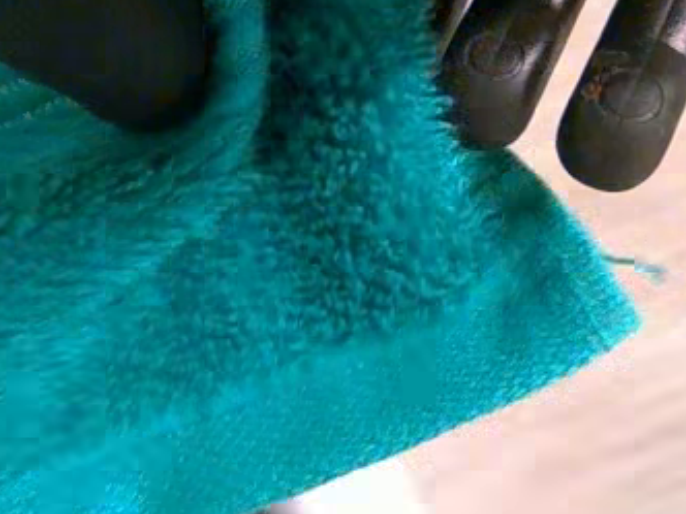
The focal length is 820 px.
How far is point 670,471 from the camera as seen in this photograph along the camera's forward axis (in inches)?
23.46

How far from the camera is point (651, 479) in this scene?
60.2 centimetres

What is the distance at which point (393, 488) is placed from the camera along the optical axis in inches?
25.79

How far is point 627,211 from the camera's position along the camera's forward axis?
55.4 cm

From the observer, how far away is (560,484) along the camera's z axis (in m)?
0.625

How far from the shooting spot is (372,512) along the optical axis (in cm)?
61.5

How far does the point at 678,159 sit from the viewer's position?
535 mm

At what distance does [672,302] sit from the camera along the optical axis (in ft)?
1.846

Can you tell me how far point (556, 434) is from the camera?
0.615 m

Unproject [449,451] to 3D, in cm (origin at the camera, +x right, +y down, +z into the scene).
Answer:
(8.2, 14.8, 64.5)
